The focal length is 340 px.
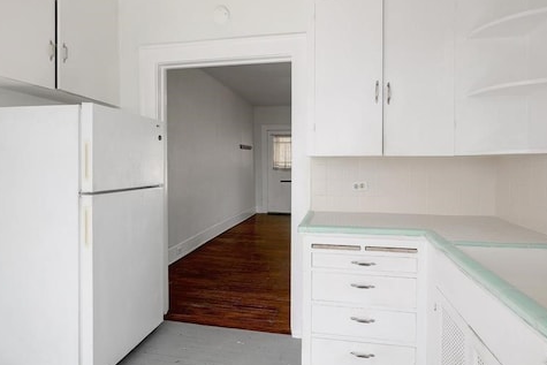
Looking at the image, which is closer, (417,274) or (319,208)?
(417,274)

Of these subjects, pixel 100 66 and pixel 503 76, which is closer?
pixel 503 76

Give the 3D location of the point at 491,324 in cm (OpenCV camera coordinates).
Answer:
(66, 43, 101)

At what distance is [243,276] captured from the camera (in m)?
3.73

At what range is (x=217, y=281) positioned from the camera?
358 cm

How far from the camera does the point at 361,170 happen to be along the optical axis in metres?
2.35

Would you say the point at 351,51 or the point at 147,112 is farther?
the point at 147,112

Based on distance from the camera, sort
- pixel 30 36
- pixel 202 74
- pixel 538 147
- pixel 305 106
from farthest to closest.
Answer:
pixel 202 74, pixel 305 106, pixel 30 36, pixel 538 147

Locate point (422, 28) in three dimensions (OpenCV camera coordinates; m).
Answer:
(0.82, -0.85, 1.87)

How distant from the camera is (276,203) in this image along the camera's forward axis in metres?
8.46

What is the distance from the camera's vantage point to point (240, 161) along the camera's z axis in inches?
283

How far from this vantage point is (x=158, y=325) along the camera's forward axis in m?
2.55

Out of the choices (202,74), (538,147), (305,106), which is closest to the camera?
(538,147)

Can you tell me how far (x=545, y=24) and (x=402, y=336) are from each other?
1640 mm

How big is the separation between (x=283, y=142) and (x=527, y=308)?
306 inches

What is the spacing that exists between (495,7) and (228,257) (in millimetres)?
3745

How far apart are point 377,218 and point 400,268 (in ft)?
1.52

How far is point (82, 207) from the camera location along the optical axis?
1.79m

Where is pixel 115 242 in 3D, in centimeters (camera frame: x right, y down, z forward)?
(-91, 35, 199)

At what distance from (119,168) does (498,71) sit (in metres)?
2.15

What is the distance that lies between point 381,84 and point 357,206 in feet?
2.76

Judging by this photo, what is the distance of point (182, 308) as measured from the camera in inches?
116

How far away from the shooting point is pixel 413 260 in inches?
66.7
